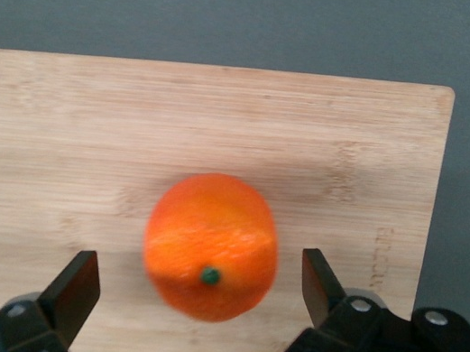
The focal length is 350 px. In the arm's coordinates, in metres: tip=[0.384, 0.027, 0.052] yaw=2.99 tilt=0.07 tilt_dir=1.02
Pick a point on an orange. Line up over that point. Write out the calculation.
Orange: pixel (209, 246)
Where the gripper would land: (201, 272)
Error right in the image: about 0.005 m
Error up in the image: about 0.019 m
Image right, in the arm's axes = (cos(yaw), sin(yaw)) = (cos(2.99), sin(2.99)) = (-0.989, 0.151)
Image up, in the arm's axes = (-sin(yaw), cos(yaw)) = (-0.151, -0.989)
Move = error right * image right + error up * image up = 0.005 * (-0.989, 0.151) + 0.019 * (-0.151, -0.989) = (-0.008, -0.018) m
Target = tip + move = (0.384, 0.027) + (-0.008, -0.018) = (0.376, 0.009) m
Distance to move = sqrt((-0.008)^2 + (-0.018)^2) = 0.01970 m
Lined up to begin with (within 0.02 m)? 0.01970 < 0.02, so yes
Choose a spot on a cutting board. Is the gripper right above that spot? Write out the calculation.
Cutting board: pixel (59, 149)
Where the gripper would land: (201, 272)
Error right in the image: about -0.085 m
Error up in the image: about 0.053 m
Image right, in the arm's axes = (cos(yaw), sin(yaw)) = (cos(2.99), sin(2.99)) = (-0.989, 0.151)
Image up, in the arm's axes = (-sin(yaw), cos(yaw)) = (-0.151, -0.989)
Move = error right * image right + error up * image up = -0.085 * (-0.989, 0.151) + 0.053 * (-0.151, -0.989) = (0.076, -0.065) m
Target = tip + move = (0.384, 0.027) + (0.076, -0.065) = (0.460, -0.038) m
Distance to move = sqrt(0.076^2 + (-0.065)^2) = 0.100 m
Lined up (within 0.02 m)? 0.100 >= 0.02, so no
